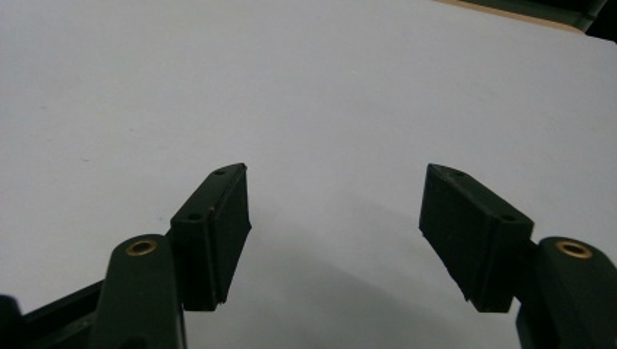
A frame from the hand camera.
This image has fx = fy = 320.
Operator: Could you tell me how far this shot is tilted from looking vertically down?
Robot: 42°
